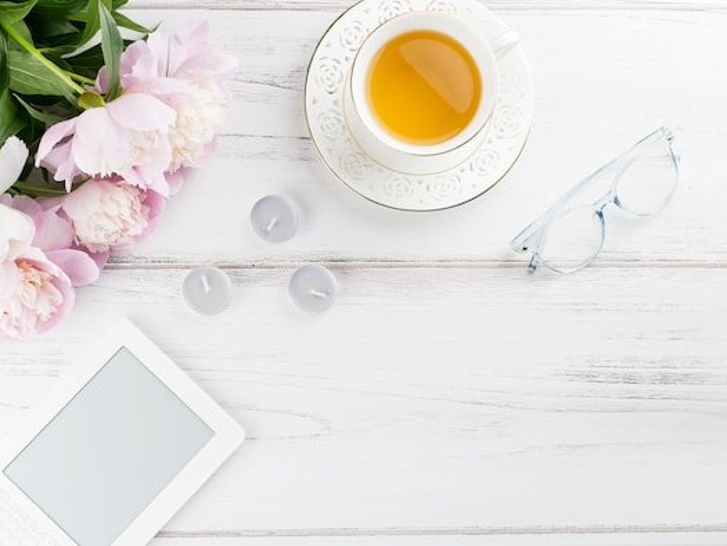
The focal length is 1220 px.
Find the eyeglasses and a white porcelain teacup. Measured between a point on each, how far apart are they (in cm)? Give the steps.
Eyeglasses: at (587, 219), depth: about 90.5 cm
White porcelain teacup: at (423, 90), depth: about 86.9 cm
Gap across the image: about 15.4 cm
Depth gap = 90.5 - 86.9 = 3.6 cm
Distance = sqrt(gap across the image^2 + depth gap^2) = sqrt(15.4^2 + 3.6^2) = 15.8 cm
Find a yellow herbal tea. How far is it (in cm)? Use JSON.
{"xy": [424, 87], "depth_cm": 86.9}
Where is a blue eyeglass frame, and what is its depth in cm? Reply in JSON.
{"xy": [598, 205], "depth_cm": 89.9}
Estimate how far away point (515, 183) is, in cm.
91.2
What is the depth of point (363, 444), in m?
0.903
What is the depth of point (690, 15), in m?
0.921
